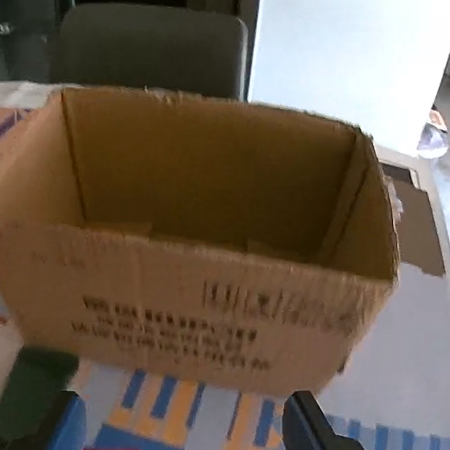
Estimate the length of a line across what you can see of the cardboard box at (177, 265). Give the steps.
Physical span ~ 20.0 cm
Edges: (158, 372), (208, 99)
Apparent span = sqrt((208 - 158)**2 + (372 - 99)**2) = 278 px
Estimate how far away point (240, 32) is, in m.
0.622
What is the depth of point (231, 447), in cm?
28.1
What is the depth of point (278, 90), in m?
1.266
